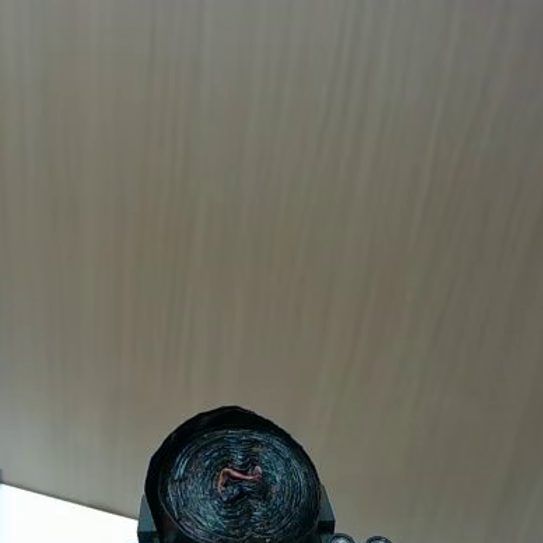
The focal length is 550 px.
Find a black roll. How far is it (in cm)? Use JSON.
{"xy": [231, 482], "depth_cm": 13.5}
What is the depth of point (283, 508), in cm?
13.1
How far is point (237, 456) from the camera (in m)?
0.140
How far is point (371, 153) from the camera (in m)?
0.375
